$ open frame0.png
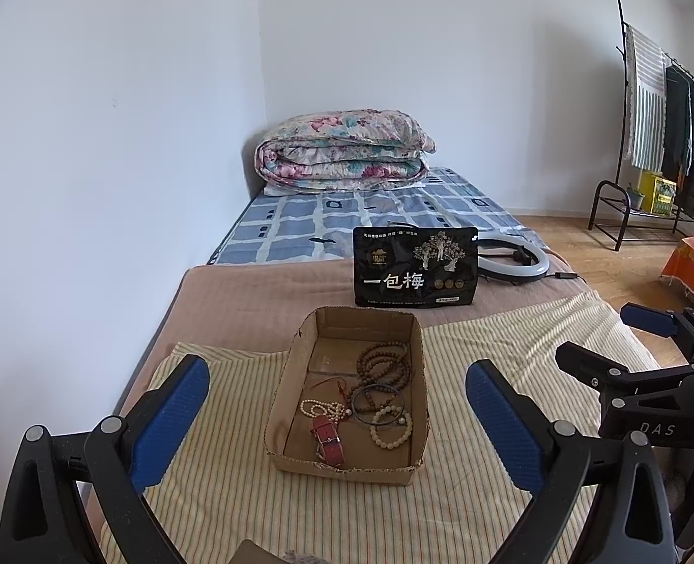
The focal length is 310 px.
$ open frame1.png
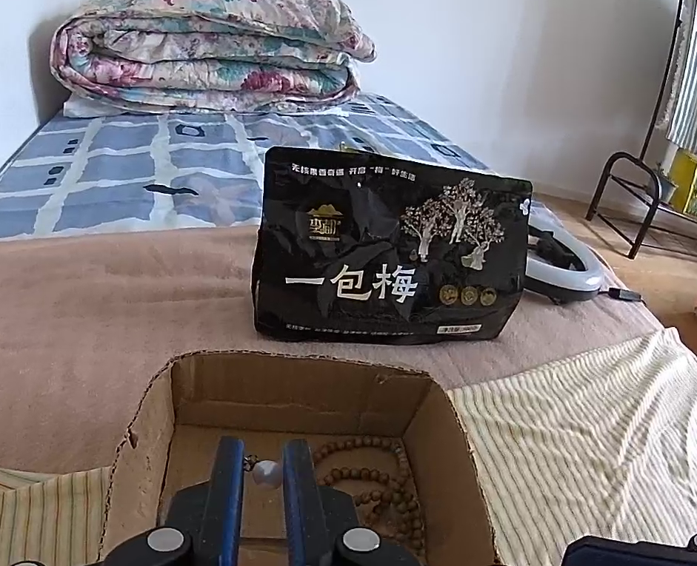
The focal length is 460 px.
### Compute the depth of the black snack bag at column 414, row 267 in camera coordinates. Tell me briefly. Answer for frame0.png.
Estimated at 0.568 m.

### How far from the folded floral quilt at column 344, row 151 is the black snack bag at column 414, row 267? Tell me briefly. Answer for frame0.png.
Straight line: 0.805 m.

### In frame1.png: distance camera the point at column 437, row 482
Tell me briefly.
The point at column 437, row 482 sits about 0.242 m away.

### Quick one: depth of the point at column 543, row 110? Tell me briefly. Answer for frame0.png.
Around 1.481 m.

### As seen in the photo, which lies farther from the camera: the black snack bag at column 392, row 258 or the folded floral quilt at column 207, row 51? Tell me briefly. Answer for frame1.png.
The folded floral quilt is further.

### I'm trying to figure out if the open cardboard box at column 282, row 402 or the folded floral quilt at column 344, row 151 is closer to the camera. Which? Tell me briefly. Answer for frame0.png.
Should be the open cardboard box.

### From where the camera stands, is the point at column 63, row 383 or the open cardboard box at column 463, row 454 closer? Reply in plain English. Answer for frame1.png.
The open cardboard box at column 463, row 454, by the look of it.

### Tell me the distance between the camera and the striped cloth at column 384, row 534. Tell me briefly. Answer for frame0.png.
Somewhere near 0.255 m.

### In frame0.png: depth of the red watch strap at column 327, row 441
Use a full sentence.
The red watch strap at column 327, row 441 sits about 0.301 m away.

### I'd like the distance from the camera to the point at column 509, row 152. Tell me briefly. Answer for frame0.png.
1.647 m.

